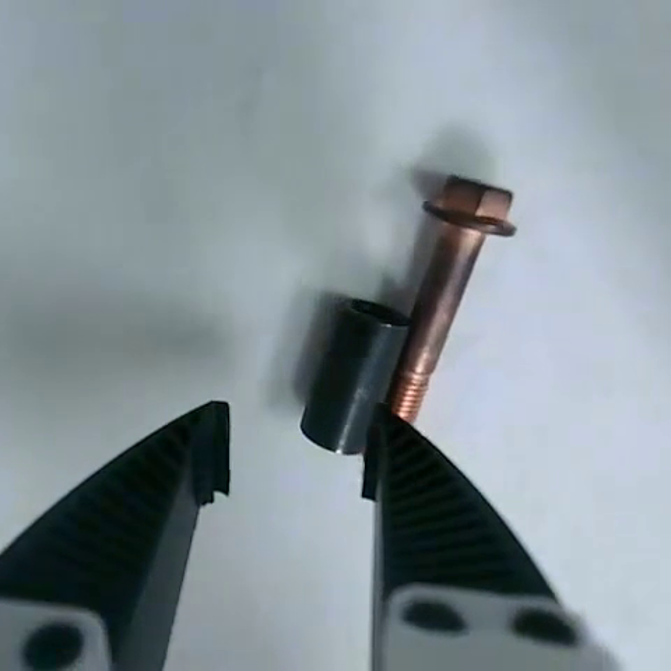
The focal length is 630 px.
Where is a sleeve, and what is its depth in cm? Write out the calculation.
Position in the image: (355, 375)
Edge pixels: (327, 449), (376, 304)
Span in pixels = sqrt((376 - 327)^2 + (449 - 304)^2) = 153 px
Real span ≈ 3.6 cm
Depth = focal length * real span / span in pixels = 630 * 3.6 / 153 = 14.8 cm
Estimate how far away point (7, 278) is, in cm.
15.1
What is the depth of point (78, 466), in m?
0.17
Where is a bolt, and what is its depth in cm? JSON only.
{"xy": [446, 287], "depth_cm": 14.2}
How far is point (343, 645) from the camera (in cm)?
18.2
